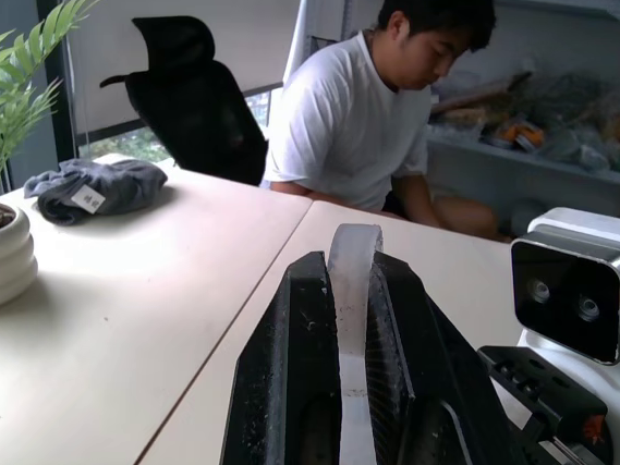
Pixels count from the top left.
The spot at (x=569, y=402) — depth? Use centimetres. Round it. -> 14 cm
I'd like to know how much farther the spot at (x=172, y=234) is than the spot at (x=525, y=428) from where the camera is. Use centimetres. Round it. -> 39 cm
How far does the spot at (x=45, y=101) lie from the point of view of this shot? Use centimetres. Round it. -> 36 cm
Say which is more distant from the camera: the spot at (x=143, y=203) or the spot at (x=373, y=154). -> the spot at (x=373, y=154)
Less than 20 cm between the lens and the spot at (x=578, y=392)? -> yes
